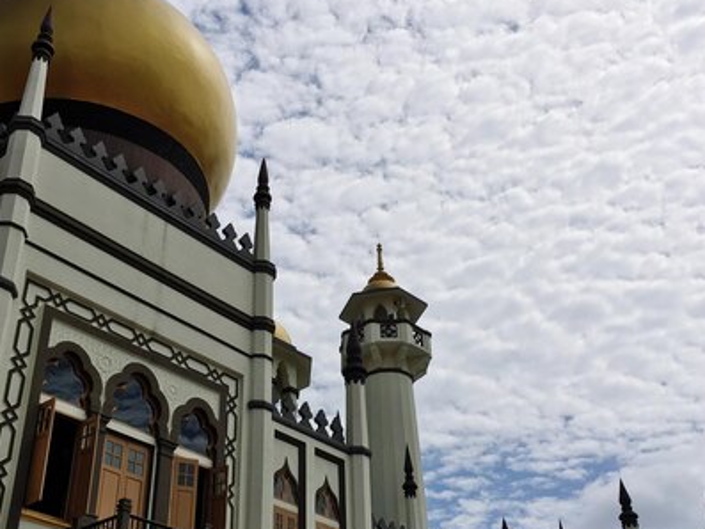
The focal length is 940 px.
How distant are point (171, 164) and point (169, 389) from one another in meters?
5.12

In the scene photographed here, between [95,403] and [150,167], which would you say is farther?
[150,167]

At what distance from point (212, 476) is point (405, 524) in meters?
9.26

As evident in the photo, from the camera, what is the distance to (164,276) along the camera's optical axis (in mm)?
14982

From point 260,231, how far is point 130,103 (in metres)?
3.24

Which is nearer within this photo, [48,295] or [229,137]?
[48,295]

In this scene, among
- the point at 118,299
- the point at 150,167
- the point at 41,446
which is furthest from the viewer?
the point at 150,167

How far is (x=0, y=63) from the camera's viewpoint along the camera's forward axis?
54.7 feet

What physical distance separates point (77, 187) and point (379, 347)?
14.2 meters

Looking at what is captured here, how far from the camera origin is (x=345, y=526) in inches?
652

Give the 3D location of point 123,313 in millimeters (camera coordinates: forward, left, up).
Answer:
(14007, 3429, -732)

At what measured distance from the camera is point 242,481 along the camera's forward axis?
14.7 m

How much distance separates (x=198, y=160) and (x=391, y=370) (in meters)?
10.9

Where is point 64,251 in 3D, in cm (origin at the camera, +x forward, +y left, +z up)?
(1356, 416, 19)

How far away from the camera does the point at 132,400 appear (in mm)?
13765

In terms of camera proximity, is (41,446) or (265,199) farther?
(265,199)

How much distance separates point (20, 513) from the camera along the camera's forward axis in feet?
37.5

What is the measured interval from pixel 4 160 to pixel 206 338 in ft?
13.8

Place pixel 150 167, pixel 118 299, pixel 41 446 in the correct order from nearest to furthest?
pixel 41 446, pixel 118 299, pixel 150 167

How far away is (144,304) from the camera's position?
14458 mm

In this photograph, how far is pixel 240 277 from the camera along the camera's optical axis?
16.5 m

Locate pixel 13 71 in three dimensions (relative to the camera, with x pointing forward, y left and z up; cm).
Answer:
(1658, 594, 336)

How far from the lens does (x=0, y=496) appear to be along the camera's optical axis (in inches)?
443
